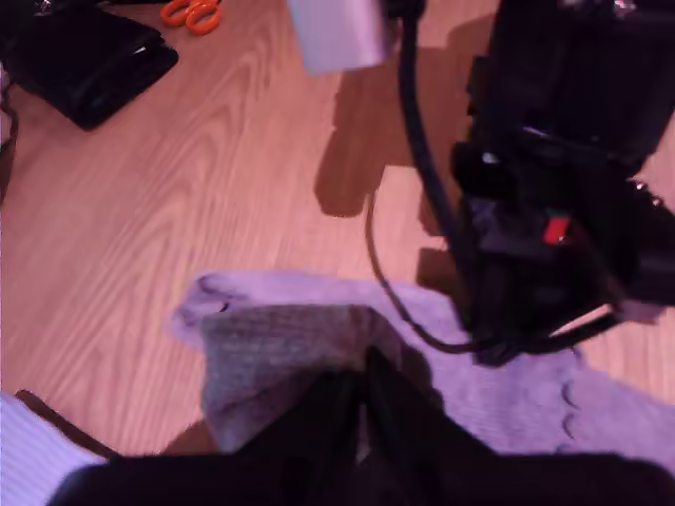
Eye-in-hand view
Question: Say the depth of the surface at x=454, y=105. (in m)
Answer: 0.295 metres

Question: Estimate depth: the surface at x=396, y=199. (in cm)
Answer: 26.8 centimetres

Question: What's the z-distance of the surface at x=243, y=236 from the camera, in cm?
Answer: 27.2 centimetres

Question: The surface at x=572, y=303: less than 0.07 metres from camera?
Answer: Nope

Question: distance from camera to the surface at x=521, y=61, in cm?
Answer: 13.5 centimetres

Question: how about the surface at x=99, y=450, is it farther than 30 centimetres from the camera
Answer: Nope

